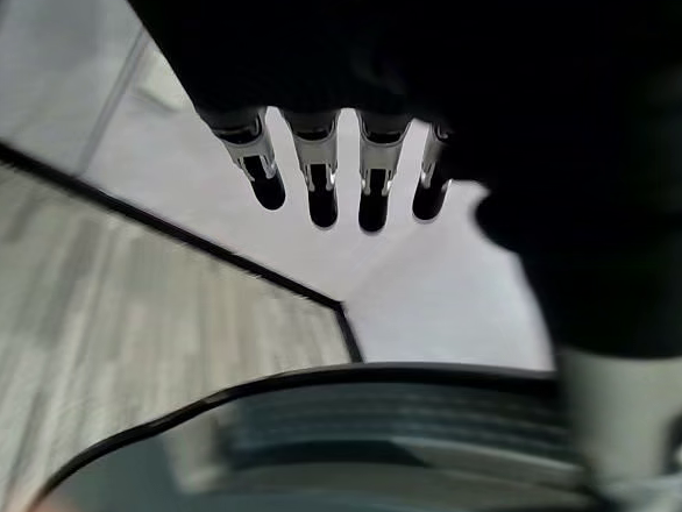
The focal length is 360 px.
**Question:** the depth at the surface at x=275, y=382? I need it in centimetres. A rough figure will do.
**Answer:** 12 cm

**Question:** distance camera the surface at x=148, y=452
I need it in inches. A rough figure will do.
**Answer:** 4 in

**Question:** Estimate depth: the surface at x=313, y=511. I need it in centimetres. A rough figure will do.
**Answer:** 11 cm

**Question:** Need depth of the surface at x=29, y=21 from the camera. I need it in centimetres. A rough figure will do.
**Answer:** 64 cm

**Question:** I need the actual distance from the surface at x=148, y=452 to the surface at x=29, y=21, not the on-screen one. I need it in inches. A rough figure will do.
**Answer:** 33 in

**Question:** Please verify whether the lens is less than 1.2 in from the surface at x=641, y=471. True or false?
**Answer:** False

